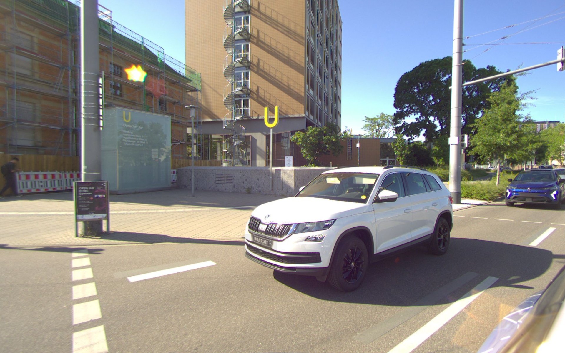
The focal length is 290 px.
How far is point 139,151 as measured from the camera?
15344 mm

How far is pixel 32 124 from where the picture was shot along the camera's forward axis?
1809cm

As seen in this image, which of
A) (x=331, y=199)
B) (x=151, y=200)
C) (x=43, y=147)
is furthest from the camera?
(x=43, y=147)

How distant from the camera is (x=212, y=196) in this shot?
13720 mm

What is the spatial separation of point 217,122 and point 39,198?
1180 inches

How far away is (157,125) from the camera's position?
16.4 metres

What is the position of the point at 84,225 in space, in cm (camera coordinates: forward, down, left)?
(692, 120, 461)

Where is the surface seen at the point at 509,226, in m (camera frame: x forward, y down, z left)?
(8.13, 1.44, -6.43)

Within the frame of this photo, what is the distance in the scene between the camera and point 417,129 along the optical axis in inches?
2083

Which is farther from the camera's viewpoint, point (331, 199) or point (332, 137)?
point (332, 137)

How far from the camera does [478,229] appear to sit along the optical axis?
25.8 feet

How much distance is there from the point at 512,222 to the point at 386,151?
37.7 metres

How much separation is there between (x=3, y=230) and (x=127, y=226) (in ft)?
9.21

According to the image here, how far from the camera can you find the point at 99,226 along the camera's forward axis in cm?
706

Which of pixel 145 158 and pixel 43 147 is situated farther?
pixel 43 147

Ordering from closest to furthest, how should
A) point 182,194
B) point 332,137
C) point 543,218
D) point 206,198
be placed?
1. point 543,218
2. point 206,198
3. point 182,194
4. point 332,137

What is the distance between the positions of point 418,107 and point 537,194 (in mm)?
46071

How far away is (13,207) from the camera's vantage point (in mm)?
10216

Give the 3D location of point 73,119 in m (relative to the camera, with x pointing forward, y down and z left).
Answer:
(20.93, -3.68, 14.69)

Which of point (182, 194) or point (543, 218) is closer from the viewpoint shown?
point (543, 218)

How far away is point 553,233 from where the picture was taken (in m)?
7.34

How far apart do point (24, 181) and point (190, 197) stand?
845cm

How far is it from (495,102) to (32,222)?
24885 millimetres
